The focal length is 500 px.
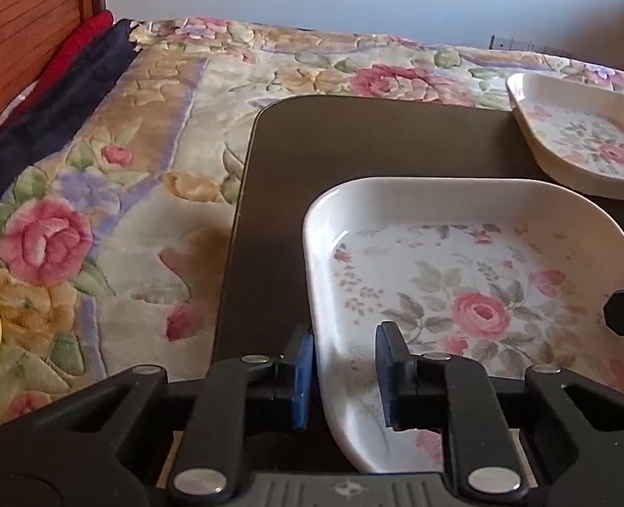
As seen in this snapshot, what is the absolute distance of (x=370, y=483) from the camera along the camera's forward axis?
6.2cm

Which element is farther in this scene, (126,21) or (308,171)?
(126,21)

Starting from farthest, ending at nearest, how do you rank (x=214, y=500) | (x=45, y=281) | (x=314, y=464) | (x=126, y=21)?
(x=126, y=21)
(x=45, y=281)
(x=314, y=464)
(x=214, y=500)

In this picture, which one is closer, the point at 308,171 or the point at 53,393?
the point at 308,171

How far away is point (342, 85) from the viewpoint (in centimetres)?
96.7

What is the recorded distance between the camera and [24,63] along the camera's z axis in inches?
28.10

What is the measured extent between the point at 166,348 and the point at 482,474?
442 mm

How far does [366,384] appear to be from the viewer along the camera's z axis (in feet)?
0.511

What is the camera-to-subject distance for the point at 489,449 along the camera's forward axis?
0.067 m

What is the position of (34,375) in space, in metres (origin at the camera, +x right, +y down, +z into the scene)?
(-0.271, 0.121, 0.419)

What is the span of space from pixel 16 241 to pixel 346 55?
2.848 ft

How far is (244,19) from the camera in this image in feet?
6.019

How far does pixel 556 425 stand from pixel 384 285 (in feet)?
0.391

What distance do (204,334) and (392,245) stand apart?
0.319m

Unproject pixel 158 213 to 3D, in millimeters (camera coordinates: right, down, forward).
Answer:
(-189, -47, 588)

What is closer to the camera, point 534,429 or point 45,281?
point 534,429

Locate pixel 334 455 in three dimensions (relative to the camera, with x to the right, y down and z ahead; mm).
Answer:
(6, 62, 144)

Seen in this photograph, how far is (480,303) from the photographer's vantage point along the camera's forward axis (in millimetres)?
187

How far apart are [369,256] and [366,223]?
19mm

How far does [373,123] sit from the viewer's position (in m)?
0.302

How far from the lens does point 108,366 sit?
44.3 centimetres

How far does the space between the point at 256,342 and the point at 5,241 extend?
440 mm

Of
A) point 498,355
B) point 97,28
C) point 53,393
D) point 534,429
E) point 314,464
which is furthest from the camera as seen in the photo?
point 97,28
